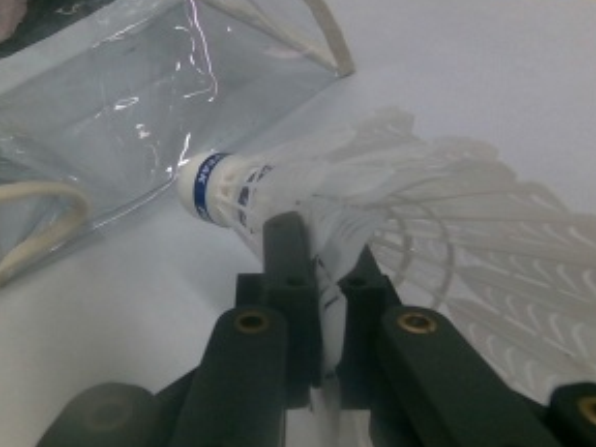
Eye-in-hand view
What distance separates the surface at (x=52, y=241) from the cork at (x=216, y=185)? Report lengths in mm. 114mm
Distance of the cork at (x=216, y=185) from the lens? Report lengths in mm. 166mm
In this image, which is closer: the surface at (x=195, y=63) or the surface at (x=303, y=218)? the surface at (x=303, y=218)
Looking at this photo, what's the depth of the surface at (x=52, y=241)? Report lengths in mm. 223mm
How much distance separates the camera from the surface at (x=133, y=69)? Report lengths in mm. 332mm
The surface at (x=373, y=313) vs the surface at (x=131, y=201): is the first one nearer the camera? yep
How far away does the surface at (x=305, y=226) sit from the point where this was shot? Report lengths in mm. 112mm
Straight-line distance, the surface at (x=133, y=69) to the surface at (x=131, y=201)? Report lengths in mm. 140mm
